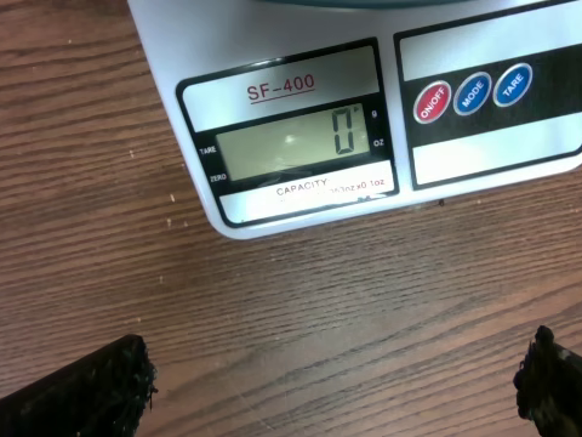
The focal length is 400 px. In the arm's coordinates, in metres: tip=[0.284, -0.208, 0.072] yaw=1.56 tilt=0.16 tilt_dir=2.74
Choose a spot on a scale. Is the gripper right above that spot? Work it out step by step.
Scale: at (489, 134)
Going straight down, the gripper lands at: (330, 241)
Offset right in the image ~ 0.057 m
Offset up in the image ~ 0.049 m
Image right, in the arm's axes = (cos(yaw), sin(yaw)) = (cos(1.56), sin(1.56)) = (0.011, 1.000)
Image up, in the arm's axes = (-sin(yaw), cos(yaw)) = (-1.000, 0.011)
Move = offset right * image right + offset up * image up = 0.057 * (0.011, 1.000) + 0.049 * (-1.000, 0.011) = (-0.048, 0.058) m
New position = tip + move = (0.284, -0.208) + (-0.048, 0.058) = (0.236, -0.150) m
Length of the move = sqrt((-0.048)**2 + 0.058**2) = 0.075 m
Lined up (within 0.02 m)? 0.075 >= 0.02, so no
